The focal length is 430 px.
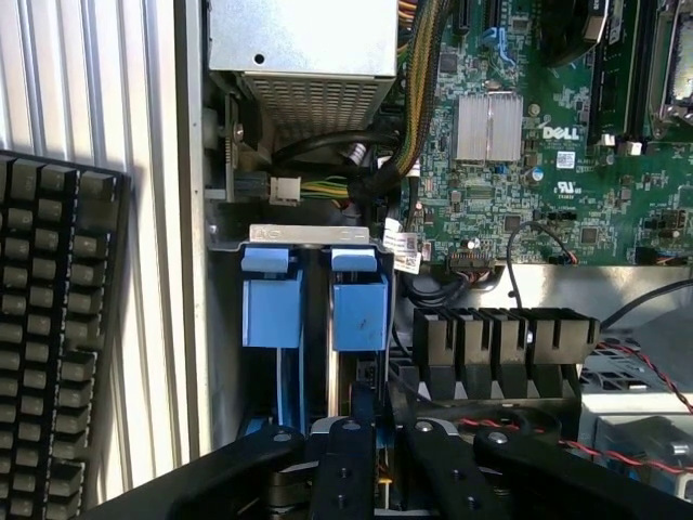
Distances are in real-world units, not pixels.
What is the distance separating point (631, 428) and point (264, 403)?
0.611ft

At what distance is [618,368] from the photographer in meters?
0.28

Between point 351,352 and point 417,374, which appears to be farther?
point 417,374

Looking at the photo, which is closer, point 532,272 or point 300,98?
point 300,98

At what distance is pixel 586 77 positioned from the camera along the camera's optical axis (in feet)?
0.96

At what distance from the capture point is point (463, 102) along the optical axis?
28.3 cm

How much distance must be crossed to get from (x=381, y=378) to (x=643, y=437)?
0.13 meters

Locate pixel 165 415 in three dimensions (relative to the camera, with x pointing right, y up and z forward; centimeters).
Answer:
(-14.3, -11.9, 33.6)

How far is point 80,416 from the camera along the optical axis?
0.29m

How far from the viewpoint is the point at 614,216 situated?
0.31 meters

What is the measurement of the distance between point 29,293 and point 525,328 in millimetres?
312

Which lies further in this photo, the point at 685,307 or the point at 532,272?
the point at 532,272

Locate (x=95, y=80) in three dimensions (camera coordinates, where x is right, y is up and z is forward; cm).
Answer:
(-17.5, 12.9, 29.5)

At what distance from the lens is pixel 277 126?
221 mm

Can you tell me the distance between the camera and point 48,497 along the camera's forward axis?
0.984ft

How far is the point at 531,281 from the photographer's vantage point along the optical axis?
321 mm

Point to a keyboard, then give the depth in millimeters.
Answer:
(64,325), 285 millimeters

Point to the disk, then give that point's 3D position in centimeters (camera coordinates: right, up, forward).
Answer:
(360, 309), at (0.5, -1.7, 16.4)

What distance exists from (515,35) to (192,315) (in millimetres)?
277
